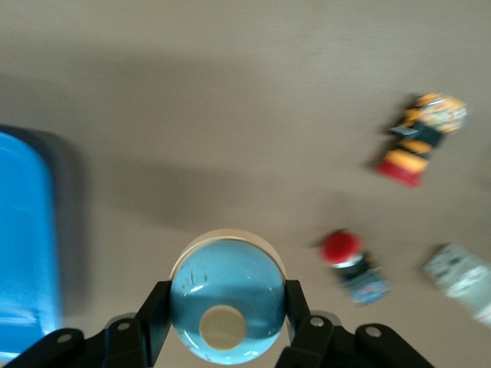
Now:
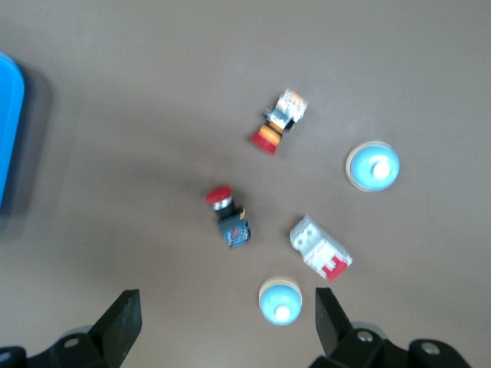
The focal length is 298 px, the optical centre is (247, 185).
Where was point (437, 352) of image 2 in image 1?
on the gripper
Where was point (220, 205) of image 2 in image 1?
[345, 265]
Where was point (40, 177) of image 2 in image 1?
[95, 266]
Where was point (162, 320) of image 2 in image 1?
out of view
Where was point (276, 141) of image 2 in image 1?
[420, 167]
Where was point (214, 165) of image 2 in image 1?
[322, 208]
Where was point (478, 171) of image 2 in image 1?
out of view
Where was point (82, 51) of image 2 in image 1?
[108, 95]
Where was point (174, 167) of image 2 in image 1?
[269, 221]
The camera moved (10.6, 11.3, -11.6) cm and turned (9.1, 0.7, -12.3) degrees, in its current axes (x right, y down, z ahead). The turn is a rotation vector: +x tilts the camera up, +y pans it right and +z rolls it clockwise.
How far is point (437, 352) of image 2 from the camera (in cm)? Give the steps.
In image 1: it moves with the camera, so can't triangulate
Depth by eye ≈ 9.2 cm
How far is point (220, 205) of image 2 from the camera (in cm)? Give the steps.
In image 1: (345, 265)
Lens distortion: small
Without the rotation = (345, 265) rotated by (-9.1, -0.7, 12.3) degrees = (321, 338)
Parallax in y = 338 − 205 = 133 px
Pixels from centre = 338 − 185 = 153 px
Depth = (focal length × move down − pixels from centre × move ahead) ÷ parallax = (298 × 11.3 − 153 × (-11.6)) ÷ 133 = (3367.4 − (-1774.8)) ÷ 133 = 5142.2 ÷ 133 = 38.7 cm
